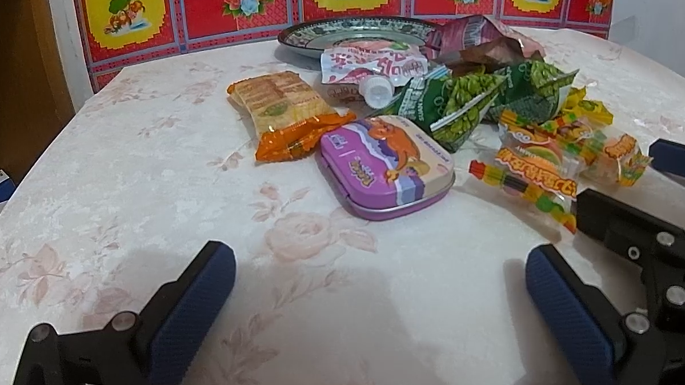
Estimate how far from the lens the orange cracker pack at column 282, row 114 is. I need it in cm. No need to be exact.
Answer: approx. 17cm
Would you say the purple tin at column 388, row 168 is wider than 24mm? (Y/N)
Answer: Y
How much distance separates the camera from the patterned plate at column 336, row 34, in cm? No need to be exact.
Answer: approx. 39cm
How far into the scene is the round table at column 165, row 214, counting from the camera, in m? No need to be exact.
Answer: approx. 0.13m
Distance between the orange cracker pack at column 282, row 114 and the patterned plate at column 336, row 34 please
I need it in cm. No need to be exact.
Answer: approx. 25cm
